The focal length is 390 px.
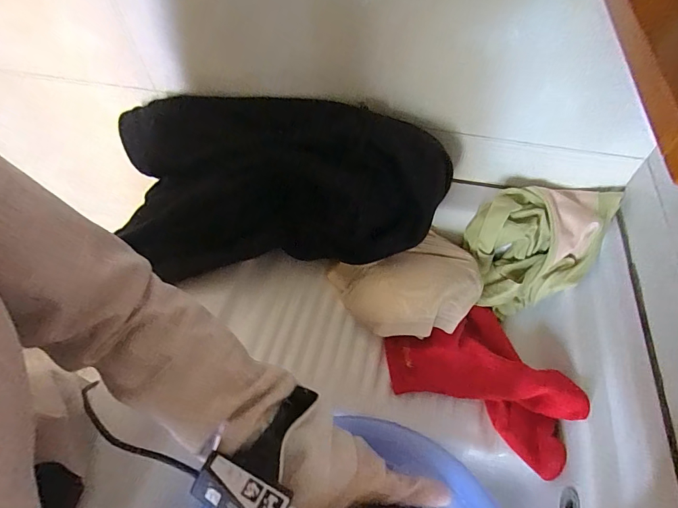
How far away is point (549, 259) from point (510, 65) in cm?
22.3

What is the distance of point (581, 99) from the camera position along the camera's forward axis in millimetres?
409

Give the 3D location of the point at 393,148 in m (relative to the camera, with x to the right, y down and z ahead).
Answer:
(0.057, -0.109, 0.405)

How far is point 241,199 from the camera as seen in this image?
0.461m

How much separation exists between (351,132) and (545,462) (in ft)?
1.274

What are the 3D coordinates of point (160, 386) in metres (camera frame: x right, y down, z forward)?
(-0.129, 0.097, 0.296)

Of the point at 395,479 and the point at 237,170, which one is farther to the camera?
the point at 237,170

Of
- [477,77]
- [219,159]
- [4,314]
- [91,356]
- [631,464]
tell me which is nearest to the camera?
[4,314]

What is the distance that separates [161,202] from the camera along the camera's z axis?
1.657 ft

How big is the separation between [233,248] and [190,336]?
175 mm

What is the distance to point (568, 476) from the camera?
0.354 m

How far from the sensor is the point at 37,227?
0.763 ft

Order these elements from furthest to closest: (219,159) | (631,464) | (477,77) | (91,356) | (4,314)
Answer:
(219,159), (477,77), (631,464), (91,356), (4,314)

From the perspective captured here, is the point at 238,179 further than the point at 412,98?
No

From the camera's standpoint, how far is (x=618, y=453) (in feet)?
1.101

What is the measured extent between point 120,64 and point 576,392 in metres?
0.633

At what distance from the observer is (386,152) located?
0.406 meters

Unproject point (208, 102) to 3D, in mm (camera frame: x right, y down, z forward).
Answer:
(-158, -185, 492)

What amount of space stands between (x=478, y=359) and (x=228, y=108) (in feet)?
1.338

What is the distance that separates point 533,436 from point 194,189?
0.461 m

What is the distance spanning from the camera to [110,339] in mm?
288

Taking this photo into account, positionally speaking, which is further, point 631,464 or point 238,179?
point 238,179

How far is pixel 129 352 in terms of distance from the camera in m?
0.296
